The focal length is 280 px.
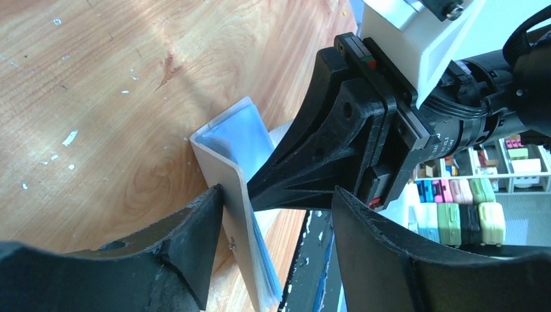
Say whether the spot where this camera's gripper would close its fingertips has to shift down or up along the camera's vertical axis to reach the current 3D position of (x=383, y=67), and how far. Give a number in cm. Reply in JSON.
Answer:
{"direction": "up", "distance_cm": 6.2}

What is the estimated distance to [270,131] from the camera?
0.884 feet

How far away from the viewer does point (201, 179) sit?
192 mm

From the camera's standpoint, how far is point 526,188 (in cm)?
384.3

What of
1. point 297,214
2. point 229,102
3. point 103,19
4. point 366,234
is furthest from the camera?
point 297,214

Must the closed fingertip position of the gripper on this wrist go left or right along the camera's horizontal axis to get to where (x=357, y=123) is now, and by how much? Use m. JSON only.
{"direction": "right", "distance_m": 0.036}

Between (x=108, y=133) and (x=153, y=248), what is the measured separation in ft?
0.327

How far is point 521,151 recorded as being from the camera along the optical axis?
3722 millimetres

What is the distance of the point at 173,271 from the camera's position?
0.073 meters

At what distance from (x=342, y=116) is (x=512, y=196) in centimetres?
501.2

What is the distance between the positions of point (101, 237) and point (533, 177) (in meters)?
4.921

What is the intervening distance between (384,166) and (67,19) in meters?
0.177

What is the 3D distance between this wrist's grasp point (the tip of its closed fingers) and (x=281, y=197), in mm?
44

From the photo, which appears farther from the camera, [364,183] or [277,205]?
[277,205]

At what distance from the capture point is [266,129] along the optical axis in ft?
0.873

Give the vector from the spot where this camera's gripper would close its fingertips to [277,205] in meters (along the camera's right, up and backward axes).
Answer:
(-0.001, -0.015, -0.051)

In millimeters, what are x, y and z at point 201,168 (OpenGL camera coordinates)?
(-52, -6, -184)

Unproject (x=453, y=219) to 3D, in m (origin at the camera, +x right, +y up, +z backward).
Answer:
(2.233, -0.784, -3.603)

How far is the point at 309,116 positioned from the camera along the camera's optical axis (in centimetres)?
16.4

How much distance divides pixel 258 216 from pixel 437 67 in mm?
173

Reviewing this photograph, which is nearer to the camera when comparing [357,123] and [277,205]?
[357,123]

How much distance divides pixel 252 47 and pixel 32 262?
25.4 centimetres

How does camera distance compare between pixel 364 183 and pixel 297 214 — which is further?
pixel 297 214

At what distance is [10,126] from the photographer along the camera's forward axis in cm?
11.1

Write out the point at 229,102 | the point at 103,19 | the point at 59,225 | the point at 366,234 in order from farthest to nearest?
the point at 229,102 → the point at 103,19 → the point at 59,225 → the point at 366,234

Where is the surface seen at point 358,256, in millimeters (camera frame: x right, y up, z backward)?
(26, -33, -94)

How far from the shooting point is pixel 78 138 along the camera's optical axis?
13.1 cm
